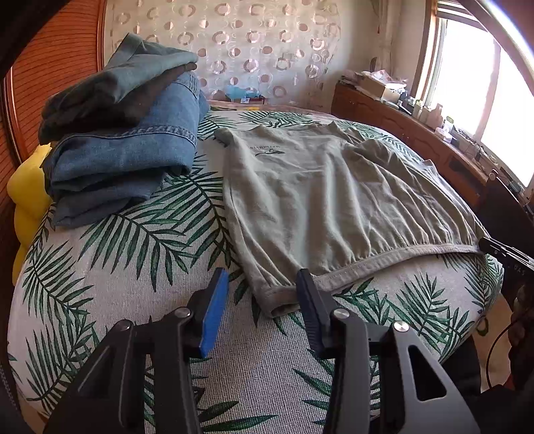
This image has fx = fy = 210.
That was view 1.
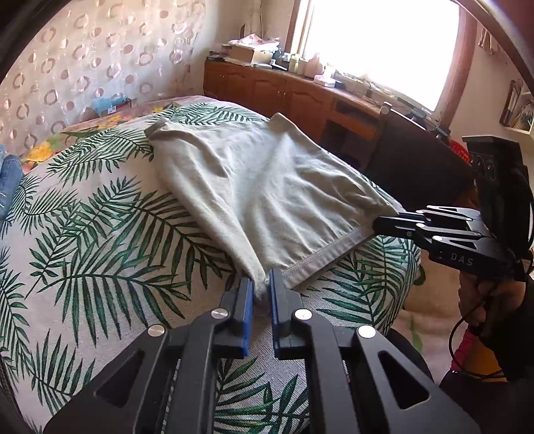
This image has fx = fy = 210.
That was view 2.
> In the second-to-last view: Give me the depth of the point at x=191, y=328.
Somewhere near 2.7 inches.
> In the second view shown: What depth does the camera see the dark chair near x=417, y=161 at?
Approximately 20.3 inches.
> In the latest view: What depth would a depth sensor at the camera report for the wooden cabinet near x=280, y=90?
Its depth is about 47.9 inches.
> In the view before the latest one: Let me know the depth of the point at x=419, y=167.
About 11.7 inches from the camera.
